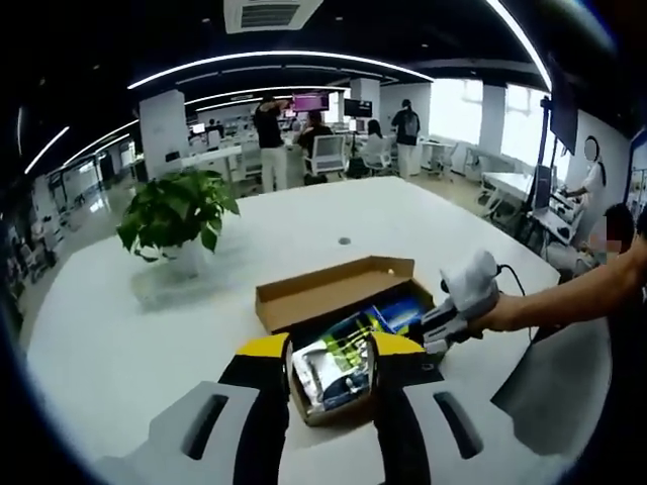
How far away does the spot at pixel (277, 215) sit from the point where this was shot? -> 85.4 cm.
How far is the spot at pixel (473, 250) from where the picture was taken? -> 63.1 cm.
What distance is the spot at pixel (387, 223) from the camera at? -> 78.9 cm.
